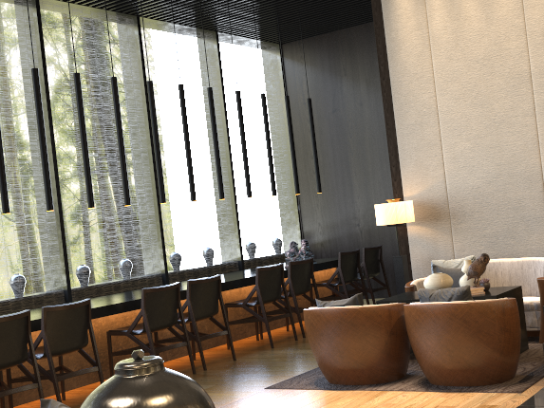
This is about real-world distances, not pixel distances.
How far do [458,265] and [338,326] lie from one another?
211 centimetres

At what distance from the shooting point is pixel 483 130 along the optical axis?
25.8 feet

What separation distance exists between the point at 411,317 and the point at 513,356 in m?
0.73

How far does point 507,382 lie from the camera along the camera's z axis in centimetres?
557

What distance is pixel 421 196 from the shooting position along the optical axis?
27.1 ft

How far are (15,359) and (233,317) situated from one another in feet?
11.4

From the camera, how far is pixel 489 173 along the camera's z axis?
784cm

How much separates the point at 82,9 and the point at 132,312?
372cm

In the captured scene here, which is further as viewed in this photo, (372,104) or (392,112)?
(372,104)

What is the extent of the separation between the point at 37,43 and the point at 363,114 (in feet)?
15.7

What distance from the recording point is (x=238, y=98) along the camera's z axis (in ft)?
32.4

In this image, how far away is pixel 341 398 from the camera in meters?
5.77

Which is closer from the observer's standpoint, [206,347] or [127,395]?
[127,395]

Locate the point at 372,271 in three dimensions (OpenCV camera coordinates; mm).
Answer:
(1265, 852, 10484)

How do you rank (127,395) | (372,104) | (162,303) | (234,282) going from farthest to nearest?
(372,104) → (234,282) → (162,303) → (127,395)

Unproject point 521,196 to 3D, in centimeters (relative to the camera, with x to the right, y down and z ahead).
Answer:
(232, -7, 767)

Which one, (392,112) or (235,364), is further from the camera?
(392,112)

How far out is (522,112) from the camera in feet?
25.0

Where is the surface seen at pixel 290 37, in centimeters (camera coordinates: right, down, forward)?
(29, -246, 1244)

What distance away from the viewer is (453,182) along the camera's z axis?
8.06 metres

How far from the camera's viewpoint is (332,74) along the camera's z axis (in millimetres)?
12299

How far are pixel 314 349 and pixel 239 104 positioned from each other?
14.3 feet

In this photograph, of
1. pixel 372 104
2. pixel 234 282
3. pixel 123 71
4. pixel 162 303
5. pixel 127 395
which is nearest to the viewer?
pixel 127 395
